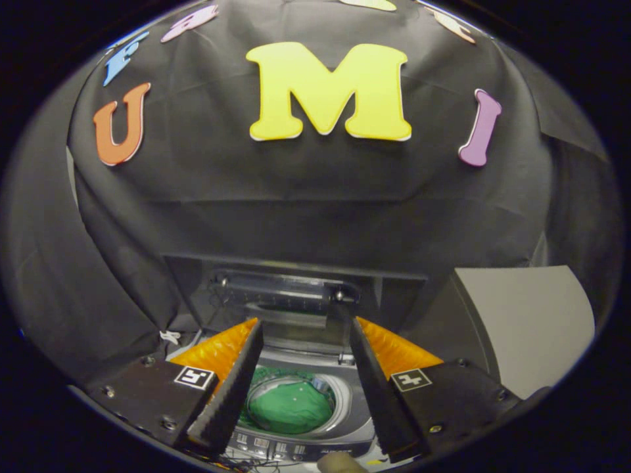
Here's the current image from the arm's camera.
Operator: What distance is there between the raised lid near (287,295) and the point at (145,242) (centimeters)? Answer in a sentence.
Robot: My estimate is 68.5 centimeters.
Operator: Depth ordering question: the point at (208,143) in front of the raised lid near (287,295) relative to the camera? Reply YES or NO.
Robot: NO
Operator: I want to know how far the point at (371,299) is from the camera. Give it in centimeters. Tell me briefly.
Robot: Roughly 24.9 centimeters from the viewpoint.
Operator: Distance of the point at (331,144) from the lens (centimeters)? Tell me briefly.
Robot: About 43.1 centimeters from the camera.
Operator: Is the camera closer to the point at (380,389) than to the point at (145,242)? Reply YES or NO.
Robot: YES
Operator: How far from the camera would you say the point at (435,123) is (centimeters)? Tell me briefly.
Robot: 38.3 centimeters from the camera.
Operator: So how far away from us is the point at (277,305) in this picture (centimeters)? Tell me briefly.
Robot: Approximately 25.7 centimeters.
Operator: Can you estimate how far the point at (435,123) is from the point at (371,299) (centimeters)? Tell me briefly.
Robot: Best guess: 48.6 centimeters.
